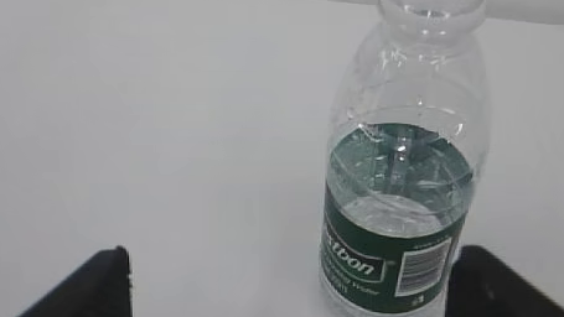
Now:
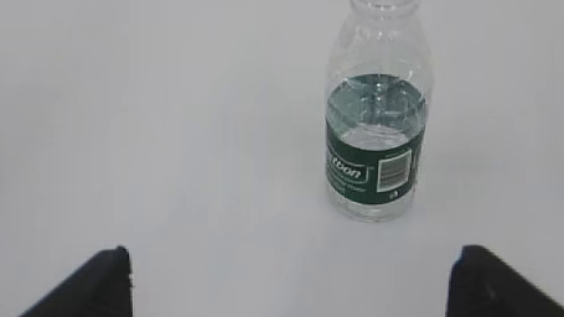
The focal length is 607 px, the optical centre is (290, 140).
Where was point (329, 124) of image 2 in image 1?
[329, 191]
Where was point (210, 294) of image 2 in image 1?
out of view
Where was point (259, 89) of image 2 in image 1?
[237, 139]
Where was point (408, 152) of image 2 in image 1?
[445, 243]
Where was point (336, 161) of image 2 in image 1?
[338, 248]
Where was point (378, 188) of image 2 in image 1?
[397, 292]
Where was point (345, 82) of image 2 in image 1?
[359, 130]
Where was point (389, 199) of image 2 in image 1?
[411, 307]
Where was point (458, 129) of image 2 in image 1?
[497, 207]
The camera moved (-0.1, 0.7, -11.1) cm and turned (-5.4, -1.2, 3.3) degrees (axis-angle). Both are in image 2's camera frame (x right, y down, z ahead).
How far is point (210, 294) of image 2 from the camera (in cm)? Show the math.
In image 1: out of view, so can't triangulate
Depth by eye ≈ 36.6 cm
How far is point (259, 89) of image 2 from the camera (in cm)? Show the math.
In image 1: (237, 139)
Lens distortion: small
Corrected for the turn = (237, 139) rotated by (5.4, 1.2, -3.3) degrees = (248, 84)
Parallax in x = 248 - 259 = -11 px
Pixels from centre = 248 - 290 = -42 px
Depth = (focal length · move right - pixels from centre · move ahead) / parallax = (607 · (-0.1) - (-42) · (-11.1)) / (-11) = (-60.7 - 466.2) / (-11) = -526.9 / (-11) = 47.9 cm
